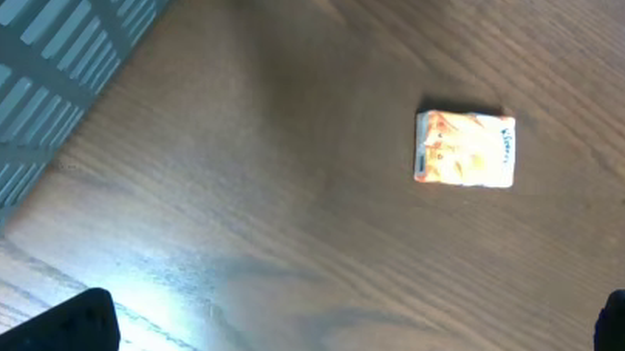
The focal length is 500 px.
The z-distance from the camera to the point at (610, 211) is 41.8cm.
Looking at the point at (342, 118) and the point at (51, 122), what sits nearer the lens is the point at (51, 122).
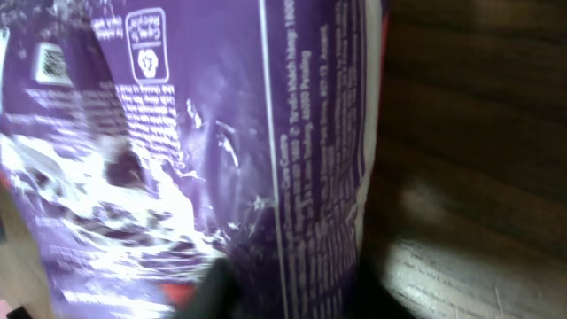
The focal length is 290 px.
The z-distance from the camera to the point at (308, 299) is 6.8cm.
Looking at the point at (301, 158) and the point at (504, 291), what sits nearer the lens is the point at (301, 158).
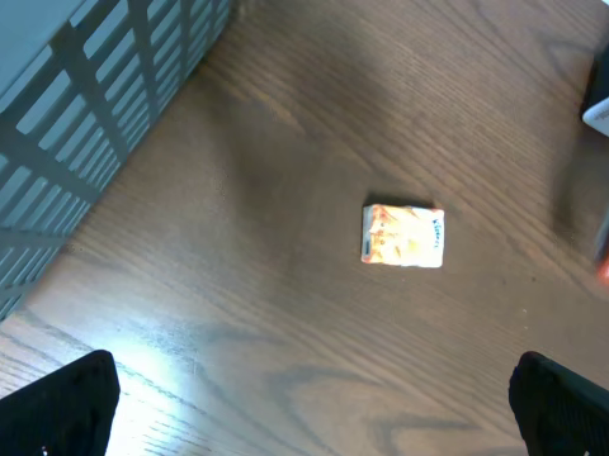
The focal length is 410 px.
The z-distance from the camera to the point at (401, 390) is 39.0cm.
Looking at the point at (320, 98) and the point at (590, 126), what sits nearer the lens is the point at (320, 98).
